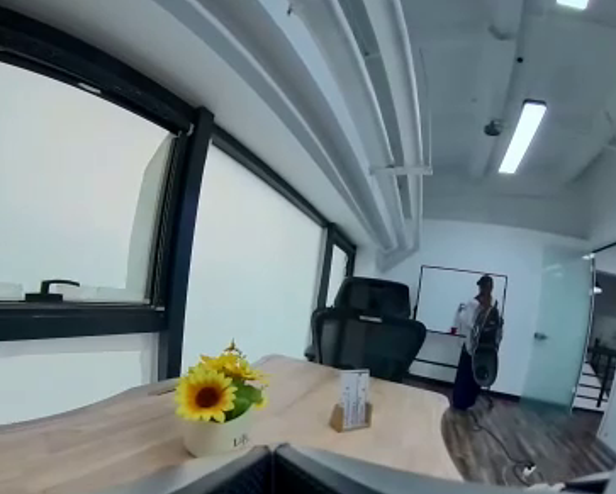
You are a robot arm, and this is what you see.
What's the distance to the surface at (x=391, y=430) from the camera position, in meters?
about 0.528 m
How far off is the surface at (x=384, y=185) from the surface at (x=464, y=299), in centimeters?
about 213.9 cm
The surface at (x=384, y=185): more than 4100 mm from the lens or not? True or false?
false
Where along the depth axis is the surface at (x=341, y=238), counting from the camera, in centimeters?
about 277.9 cm
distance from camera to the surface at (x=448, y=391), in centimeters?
about 289.0 cm
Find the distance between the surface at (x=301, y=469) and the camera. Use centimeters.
about 6.7 cm
